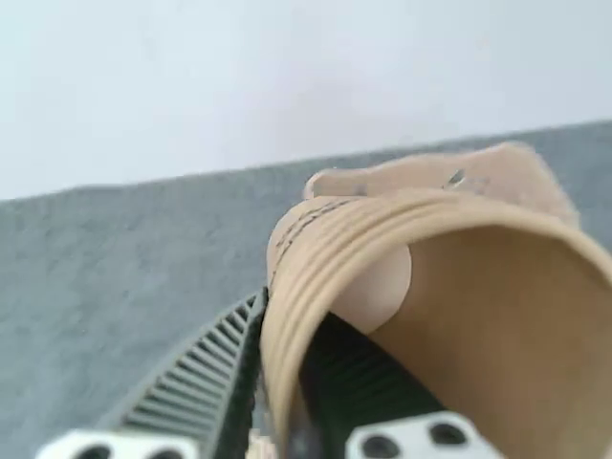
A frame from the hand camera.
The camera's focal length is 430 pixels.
- the spot at pixel (125, 75) z-depth: 33.9 centimeters
- the spot at pixel (146, 45) z-depth: 32.3 centimeters
- the spot at pixel (126, 80) z-depth: 34.3 centimeters
- the spot at pixel (469, 26) z-depth: 38.0 centimeters
- the spot at pixel (275, 99) z-depth: 39.3 centimeters
- the spot at pixel (116, 111) z-depth: 36.4 centimeters
- the spot at pixel (104, 120) distance to camera: 37.0 centimeters
- range the spot at pixel (125, 75) to the spot at pixel (116, 111): 3.8 centimeters
